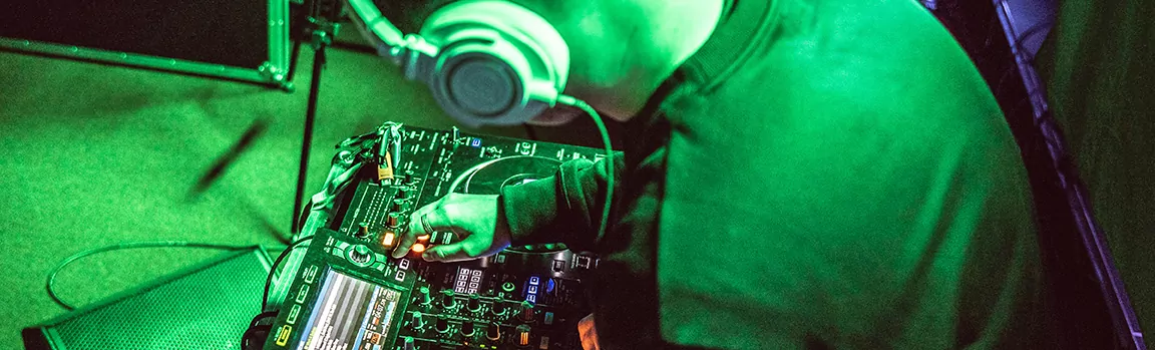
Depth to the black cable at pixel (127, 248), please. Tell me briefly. I'd say 5.4 feet.
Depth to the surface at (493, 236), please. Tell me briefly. I'd say 3.3 feet.
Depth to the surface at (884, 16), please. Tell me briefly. I'd say 2.4 feet.
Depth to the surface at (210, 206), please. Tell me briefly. I'd say 5.8 feet.
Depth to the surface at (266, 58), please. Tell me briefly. I'd say 6.6 feet.
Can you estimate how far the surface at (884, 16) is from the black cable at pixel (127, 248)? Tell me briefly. Looks like 4.8 feet.
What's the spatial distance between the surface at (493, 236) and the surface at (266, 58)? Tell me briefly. Looks like 4.0 feet.
